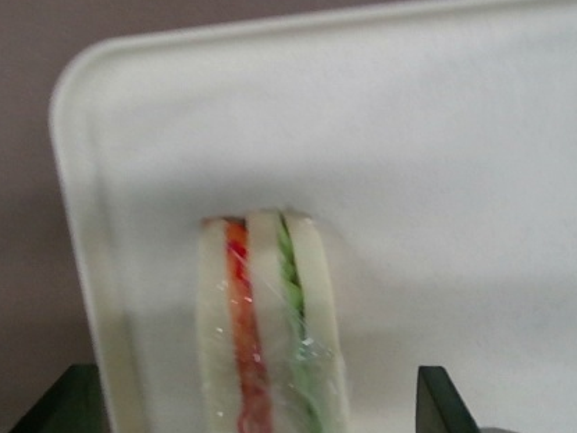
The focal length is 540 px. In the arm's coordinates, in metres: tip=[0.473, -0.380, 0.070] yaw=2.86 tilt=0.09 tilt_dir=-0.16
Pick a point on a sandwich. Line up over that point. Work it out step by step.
Sandwich: pixel (271, 375)
Spot straight below the gripper: (273, 338)
Gap right in the picture ≈ -0.001 m
Gap up in the picture ≈ -0.012 m
Picture right, in the arm's axes = (cos(yaw), sin(yaw)) = (cos(2.86), sin(2.86)) = (-0.961, 0.278)
Picture up, in the arm's axes = (-sin(yaw), cos(yaw)) = (-0.278, -0.961)
Move = gap right × picture right + gap up × picture up = -0.001 × (-0.961, 0.278) + (-0.012) × (-0.278, -0.961) = (0.004, 0.011) m
Target = tip + move = (0.473, -0.380) + (0.004, 0.011) = (0.477, -0.369) m
Distance to move = √(0.004² + 0.011²) = 0.012 m
Already lined up (within 0.02 m)? 0.012 < 0.02, so yes
